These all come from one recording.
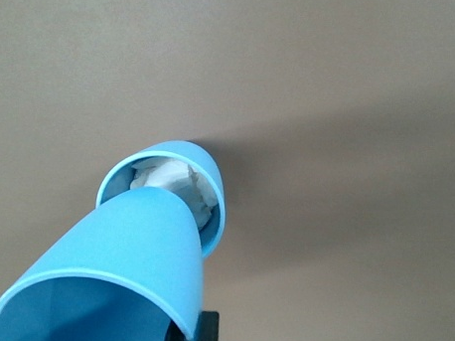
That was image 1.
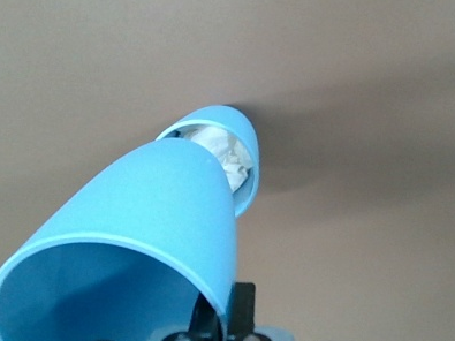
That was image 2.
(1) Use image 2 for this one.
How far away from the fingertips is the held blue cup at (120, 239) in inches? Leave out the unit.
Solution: 2.3
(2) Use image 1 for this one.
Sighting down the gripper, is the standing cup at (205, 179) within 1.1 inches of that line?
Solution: Nope.
